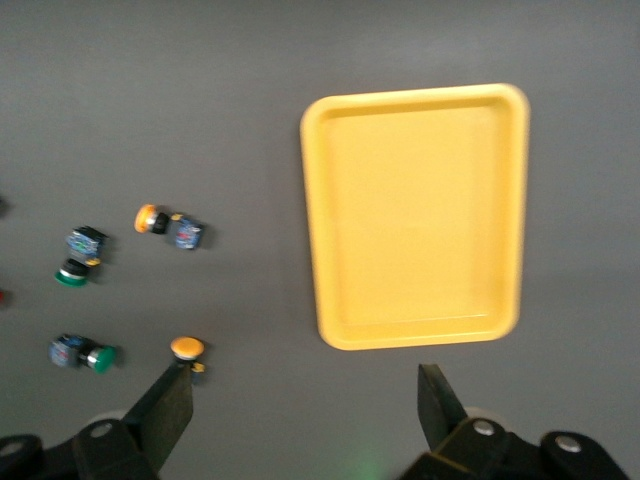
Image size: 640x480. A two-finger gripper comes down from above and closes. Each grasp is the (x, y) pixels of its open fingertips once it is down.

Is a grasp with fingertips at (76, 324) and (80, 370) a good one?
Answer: Yes

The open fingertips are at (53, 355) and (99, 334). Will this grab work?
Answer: Yes

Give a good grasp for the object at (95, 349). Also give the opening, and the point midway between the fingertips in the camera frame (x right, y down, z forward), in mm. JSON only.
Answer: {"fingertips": [[80, 327], [86, 368]], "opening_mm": 71, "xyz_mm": [-358, 160, 574]}

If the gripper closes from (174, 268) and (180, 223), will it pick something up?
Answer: No

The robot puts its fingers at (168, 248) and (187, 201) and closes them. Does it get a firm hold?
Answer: Yes

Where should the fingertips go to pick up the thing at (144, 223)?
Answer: [[146, 203], [200, 247]]

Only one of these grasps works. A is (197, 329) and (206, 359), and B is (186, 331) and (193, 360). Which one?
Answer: B

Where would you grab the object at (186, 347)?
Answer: [[164, 352], [217, 344]]

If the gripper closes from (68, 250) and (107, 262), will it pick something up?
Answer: Yes

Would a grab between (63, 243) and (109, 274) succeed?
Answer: Yes

